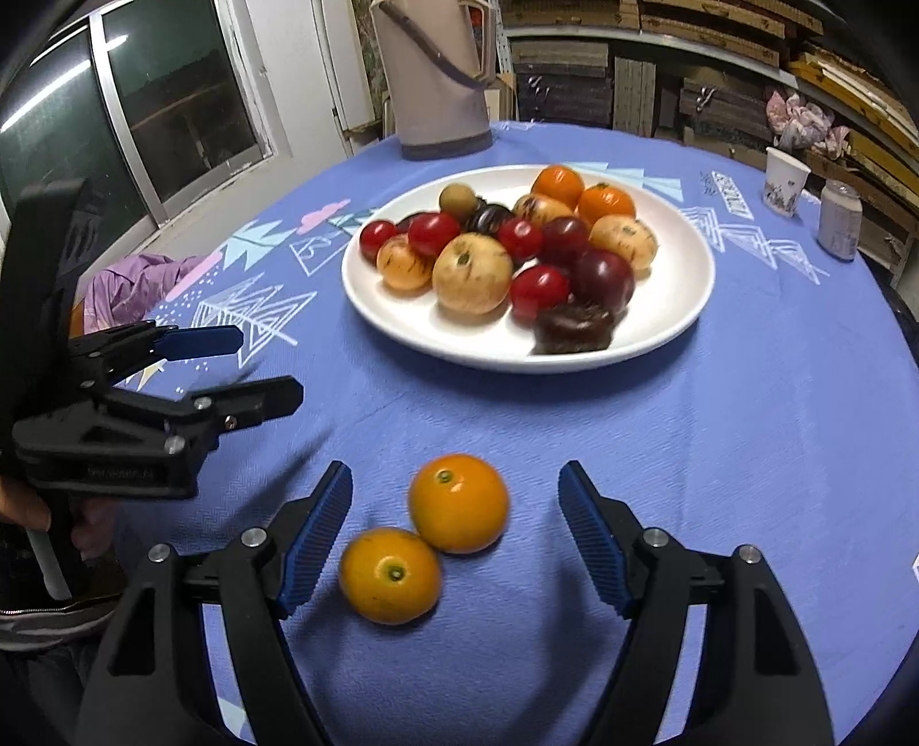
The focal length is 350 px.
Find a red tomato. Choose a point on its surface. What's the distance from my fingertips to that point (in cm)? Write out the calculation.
Where the fingertips would meet: pixel (456, 475), depth ≈ 12.9 cm
Red tomato: pixel (537, 288), depth ≈ 17.8 cm
Ahead = object depth - fingertip depth = 17.8 - 12.9 = 4.9 cm
Right of the fingertips ≈ 4.3 cm
Down from the fingertips ≈ -8.3 cm
Total distance = √(ahead² + right² + down²) = √(4.9² + 4.3² + (-8.3)²) = 10.6 cm
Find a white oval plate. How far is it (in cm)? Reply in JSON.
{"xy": [671, 299], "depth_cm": 18.4}
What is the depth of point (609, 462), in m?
0.15
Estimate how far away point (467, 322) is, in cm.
20.7
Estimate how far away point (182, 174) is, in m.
0.87
